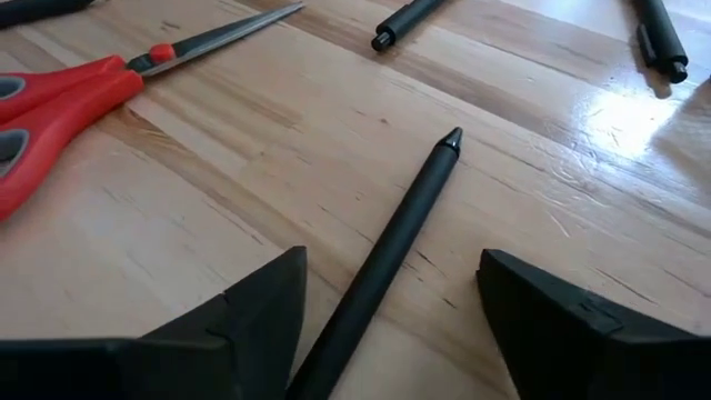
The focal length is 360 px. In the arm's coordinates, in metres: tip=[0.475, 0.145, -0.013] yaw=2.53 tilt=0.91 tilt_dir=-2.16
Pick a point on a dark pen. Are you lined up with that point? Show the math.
Dark pen: pixel (388, 250)
Going straight down, the gripper lands at: (397, 263)
Offset right in the image ≈ -0.003 m
Offset up in the image ≈ 0.004 m
Image right, in the arm's axes = (cos(yaw), sin(yaw)) = (cos(2.53), sin(2.53)) = (-0.819, 0.574)
Image up, in the arm's axes = (-sin(yaw), cos(yaw)) = (-0.574, -0.819)
Move = offset right · image right + offset up · image up = -0.003 · (-0.819, 0.574) + 0.004 · (-0.574, -0.819) = (0.000, -0.005) m
Goal = tip + move = (0.475, 0.145) + (0.000, -0.005) = (0.475, 0.140) m
Length of the move = √(0.000² + (-0.005)²) = 0.005 m
Lined up (within 0.02 m)? 0.005 < 0.02, so yes
